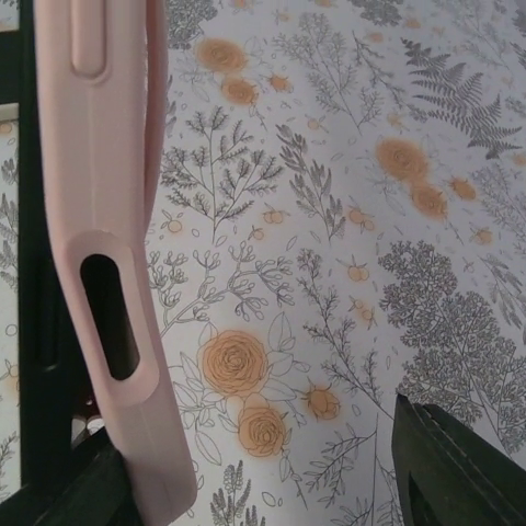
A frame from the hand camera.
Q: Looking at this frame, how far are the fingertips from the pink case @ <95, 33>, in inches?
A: 3.0 inches
